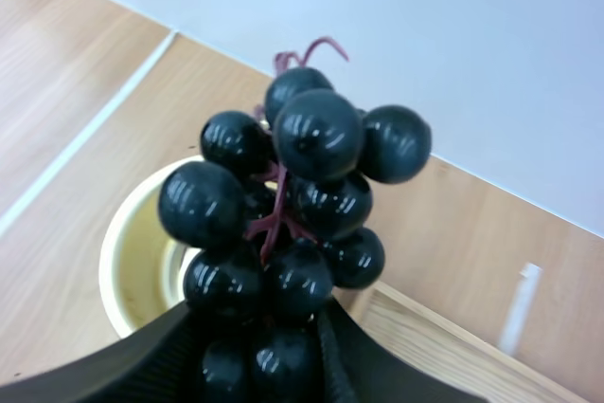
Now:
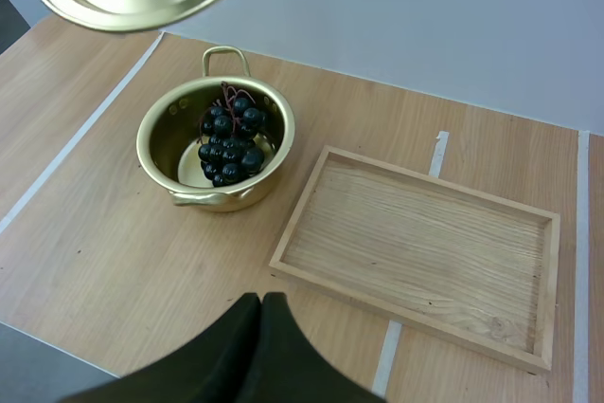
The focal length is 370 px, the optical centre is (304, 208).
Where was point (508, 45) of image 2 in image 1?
out of view
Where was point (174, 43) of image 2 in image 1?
[187, 51]
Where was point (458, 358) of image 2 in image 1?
out of view
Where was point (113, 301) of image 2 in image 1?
out of view
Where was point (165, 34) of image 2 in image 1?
[177, 35]
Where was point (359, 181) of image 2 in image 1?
[408, 334]
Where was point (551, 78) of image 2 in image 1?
out of view
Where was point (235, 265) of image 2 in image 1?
out of view
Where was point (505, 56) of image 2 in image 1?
out of view
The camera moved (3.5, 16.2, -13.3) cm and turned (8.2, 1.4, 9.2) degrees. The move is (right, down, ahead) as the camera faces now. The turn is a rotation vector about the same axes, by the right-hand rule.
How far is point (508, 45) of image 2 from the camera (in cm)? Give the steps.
Same point in image 1: out of view, so can't triangulate
Depth ≈ 40.3 cm
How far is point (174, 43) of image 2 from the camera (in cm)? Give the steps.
Same point in image 1: (187, 51)
Lens distortion: small
With the camera's turn undone = (187, 51) rotated by (-8.2, -1.4, -9.2) degrees = (164, 129)
Shift in y = 129 − 43 = 86 px
Pixels from centre = 129 − 208 = -79 px
Depth = (focal length × move down − pixels from centre × move ahead) / shift = (370 × 16.2 − (-79) × (-13.3)) / 86 = (5994 − 1050.7) / 86 = 4943.3 / 86 = 57.5 cm
